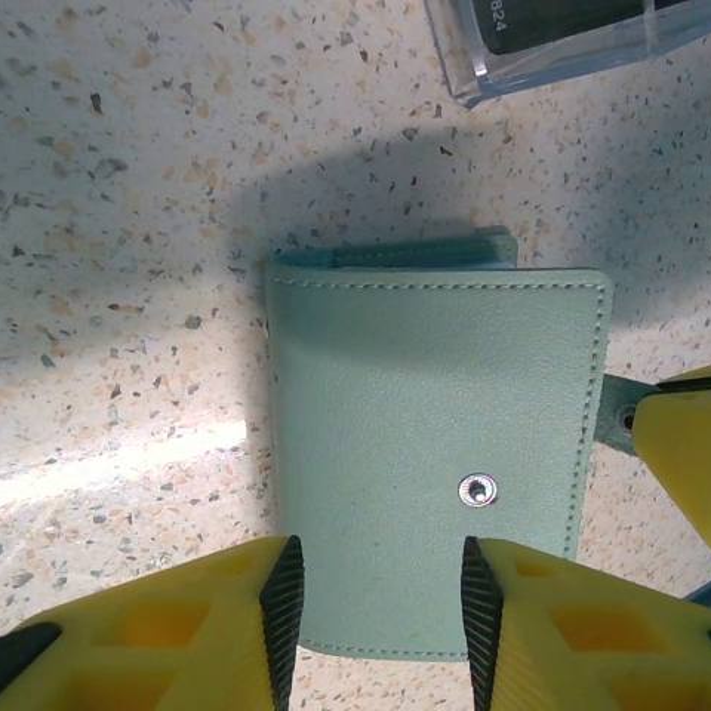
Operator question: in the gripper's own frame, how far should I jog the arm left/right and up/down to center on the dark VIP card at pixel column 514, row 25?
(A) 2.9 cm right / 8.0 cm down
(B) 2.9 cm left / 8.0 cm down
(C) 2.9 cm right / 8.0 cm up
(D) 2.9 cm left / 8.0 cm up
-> (C) 2.9 cm right / 8.0 cm up
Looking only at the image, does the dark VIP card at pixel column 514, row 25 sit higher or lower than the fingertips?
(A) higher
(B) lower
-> (A) higher
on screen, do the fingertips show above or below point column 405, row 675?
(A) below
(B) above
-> (B) above
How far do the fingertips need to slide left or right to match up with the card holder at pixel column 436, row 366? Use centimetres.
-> 1.1 cm right
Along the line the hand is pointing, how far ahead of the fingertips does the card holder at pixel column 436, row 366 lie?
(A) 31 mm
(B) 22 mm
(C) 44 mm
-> (C) 44 mm
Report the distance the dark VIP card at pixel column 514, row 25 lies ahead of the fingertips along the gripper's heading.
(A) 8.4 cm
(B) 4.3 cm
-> (A) 8.4 cm
